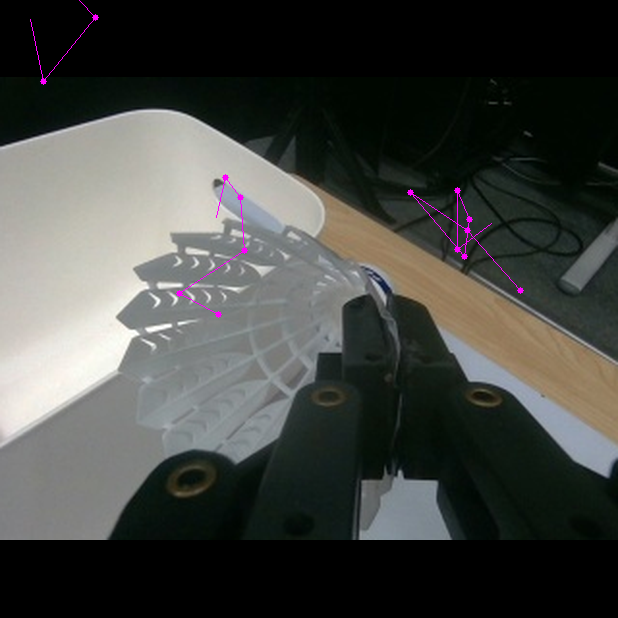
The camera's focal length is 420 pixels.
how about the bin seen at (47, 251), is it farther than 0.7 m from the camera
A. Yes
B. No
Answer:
B
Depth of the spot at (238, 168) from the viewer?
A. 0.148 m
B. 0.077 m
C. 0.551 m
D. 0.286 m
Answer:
D
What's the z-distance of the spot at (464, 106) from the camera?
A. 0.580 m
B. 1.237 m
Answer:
B
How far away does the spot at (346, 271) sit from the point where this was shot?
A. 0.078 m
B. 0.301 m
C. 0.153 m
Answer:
C
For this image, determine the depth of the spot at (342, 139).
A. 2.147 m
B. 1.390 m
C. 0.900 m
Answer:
B
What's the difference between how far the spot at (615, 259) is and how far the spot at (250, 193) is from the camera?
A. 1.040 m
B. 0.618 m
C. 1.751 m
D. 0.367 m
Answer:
A
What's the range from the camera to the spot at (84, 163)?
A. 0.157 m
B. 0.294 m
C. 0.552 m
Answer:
B
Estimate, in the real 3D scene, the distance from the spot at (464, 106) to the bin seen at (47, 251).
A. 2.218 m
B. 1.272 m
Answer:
B
